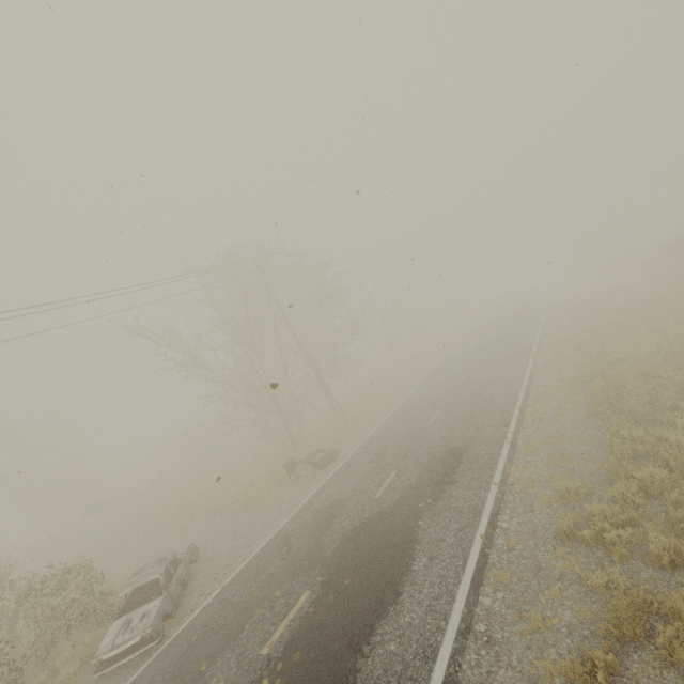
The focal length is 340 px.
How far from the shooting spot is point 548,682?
4.74m

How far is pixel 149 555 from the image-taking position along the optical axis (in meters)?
15.8

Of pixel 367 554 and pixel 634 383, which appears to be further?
pixel 634 383

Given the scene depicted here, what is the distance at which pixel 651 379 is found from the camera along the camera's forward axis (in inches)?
414

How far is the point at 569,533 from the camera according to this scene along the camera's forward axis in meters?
6.73

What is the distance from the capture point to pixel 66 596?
34.4 feet

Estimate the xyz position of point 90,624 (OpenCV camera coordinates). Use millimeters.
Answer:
(-7785, 8743, 10578)

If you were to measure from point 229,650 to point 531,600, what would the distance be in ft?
20.8

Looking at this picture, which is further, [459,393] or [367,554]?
[459,393]

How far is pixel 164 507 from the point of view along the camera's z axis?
21.3 m

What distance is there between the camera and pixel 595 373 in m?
13.5

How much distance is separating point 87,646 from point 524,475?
13.3 m

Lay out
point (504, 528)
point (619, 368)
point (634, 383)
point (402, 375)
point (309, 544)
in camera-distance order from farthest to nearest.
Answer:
point (402, 375), point (619, 368), point (634, 383), point (309, 544), point (504, 528)

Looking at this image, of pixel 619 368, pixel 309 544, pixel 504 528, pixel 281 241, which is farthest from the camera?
pixel 281 241

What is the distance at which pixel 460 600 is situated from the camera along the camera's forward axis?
250 inches

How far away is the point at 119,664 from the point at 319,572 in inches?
218

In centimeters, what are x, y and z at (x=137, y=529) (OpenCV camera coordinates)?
(-1216, 1114, 2031)

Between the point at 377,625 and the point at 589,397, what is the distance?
9.22 metres

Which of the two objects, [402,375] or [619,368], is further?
[402,375]
